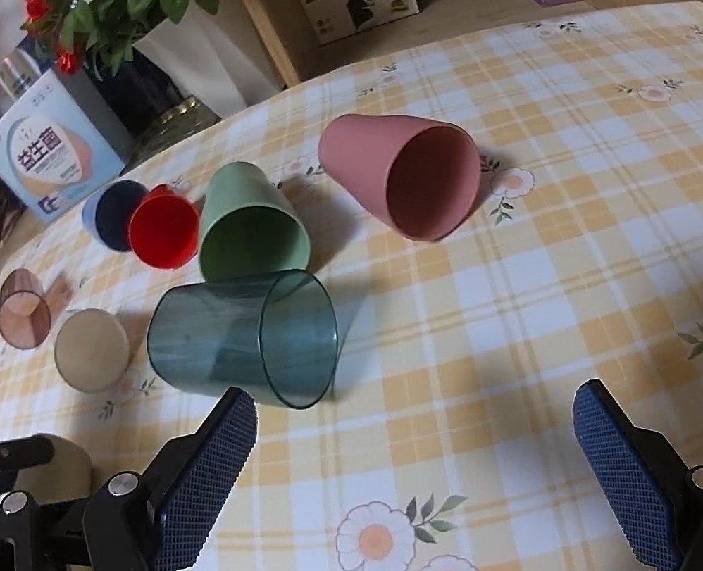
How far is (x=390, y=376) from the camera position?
0.22 meters

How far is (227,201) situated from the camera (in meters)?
0.26

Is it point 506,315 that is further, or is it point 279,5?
point 279,5

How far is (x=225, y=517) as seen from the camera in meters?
0.21

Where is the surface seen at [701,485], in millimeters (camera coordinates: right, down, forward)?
(66, 40, 57)

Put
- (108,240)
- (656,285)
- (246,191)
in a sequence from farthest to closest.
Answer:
(108,240)
(246,191)
(656,285)

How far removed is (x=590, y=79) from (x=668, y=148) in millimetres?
115

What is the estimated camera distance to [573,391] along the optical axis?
7.06 inches

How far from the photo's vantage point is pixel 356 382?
230mm

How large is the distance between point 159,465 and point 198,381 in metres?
0.14

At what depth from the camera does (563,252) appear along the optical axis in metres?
0.22

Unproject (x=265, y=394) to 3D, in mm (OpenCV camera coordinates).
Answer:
(-41, 51, 197)

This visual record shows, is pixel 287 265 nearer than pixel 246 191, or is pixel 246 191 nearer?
pixel 246 191

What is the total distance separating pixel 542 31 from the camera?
38.8cm

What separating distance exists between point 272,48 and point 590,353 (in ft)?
1.49

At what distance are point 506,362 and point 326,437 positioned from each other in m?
0.10

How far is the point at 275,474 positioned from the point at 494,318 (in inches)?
5.64

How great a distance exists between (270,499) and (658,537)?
0.19 meters

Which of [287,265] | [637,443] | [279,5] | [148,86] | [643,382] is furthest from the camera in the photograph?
[148,86]

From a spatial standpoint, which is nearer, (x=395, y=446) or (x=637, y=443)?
(x=637, y=443)

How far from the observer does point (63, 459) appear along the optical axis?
0.23m

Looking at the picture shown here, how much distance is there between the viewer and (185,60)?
461 millimetres

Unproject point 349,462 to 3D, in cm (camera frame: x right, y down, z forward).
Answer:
(-0.3, 8.7, 20.4)
